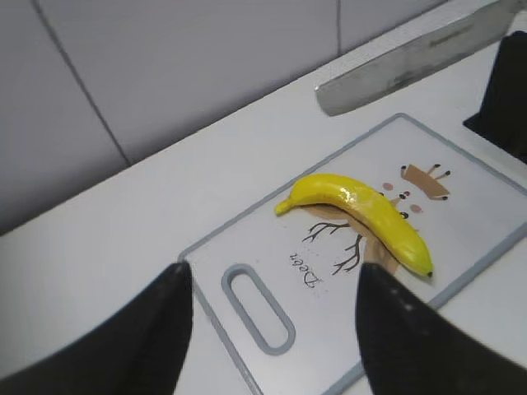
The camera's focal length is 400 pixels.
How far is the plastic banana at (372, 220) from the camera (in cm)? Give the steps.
Actual size ≈ 16.2 cm
Edge pixels: (292, 187), (424, 242)
Size in pixels = √((424 - 292)² + (242 - 187)²) = 143 px
Depth = focal length × actual size / size in pixels = 400 × 16.2 / 143 = 45.3 cm
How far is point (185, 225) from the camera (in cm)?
52.6
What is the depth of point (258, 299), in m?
0.440
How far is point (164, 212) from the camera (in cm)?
54.8
